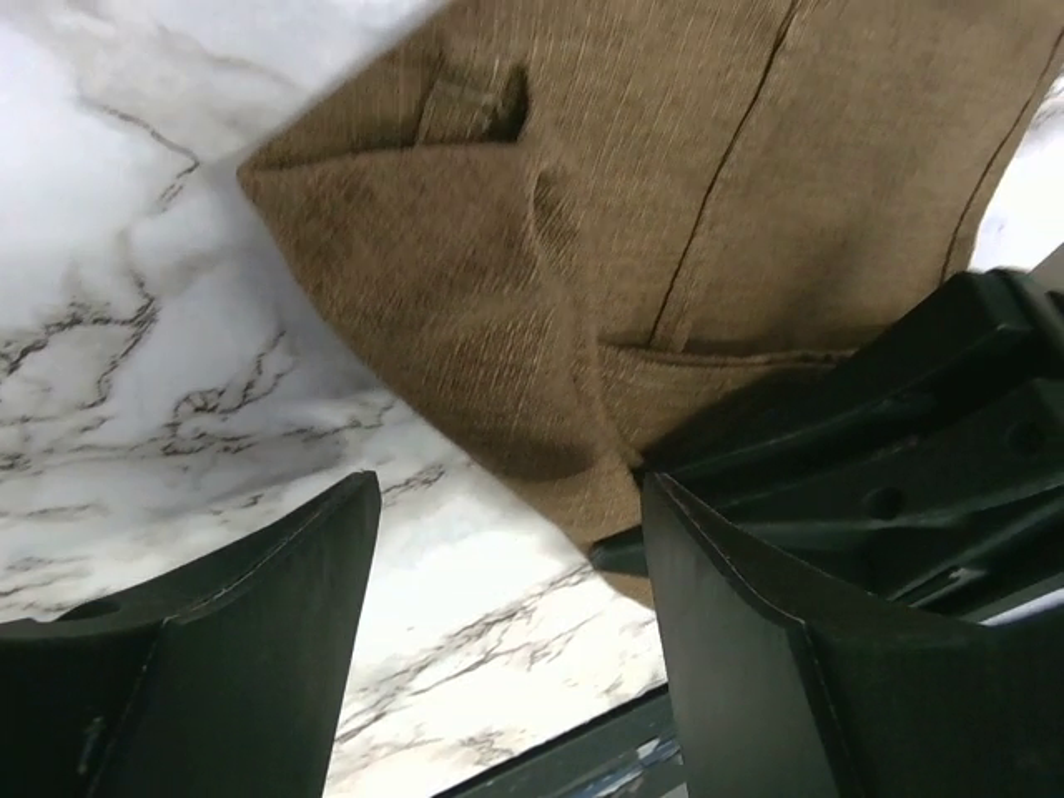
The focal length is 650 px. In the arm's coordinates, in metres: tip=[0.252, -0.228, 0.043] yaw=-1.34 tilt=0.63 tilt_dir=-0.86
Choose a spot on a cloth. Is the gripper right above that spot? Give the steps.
Cloth: at (586, 223)
Where the gripper would land: (495, 474)
Error right in the picture ≈ 0.037 m
Error up in the picture ≈ 0.048 m
Picture right, in the arm's axes = (cos(yaw), sin(yaw)) = (cos(-1.34), sin(-1.34)) = (0.229, -0.973)
Picture up, in the arm's axes = (-sin(yaw), cos(yaw)) = (0.973, 0.229)
Move = error right · picture right + error up · picture up = 0.037 · (0.229, -0.973) + 0.048 · (0.973, 0.229) = (0.055, -0.025) m
Target = tip + move = (0.252, -0.228) + (0.055, -0.025) = (0.307, -0.253) m
Distance to move = √(0.055² + (-0.025)²) = 0.060 m
Lined up (within 0.02 m)? 0.060 ≥ 0.02, so no
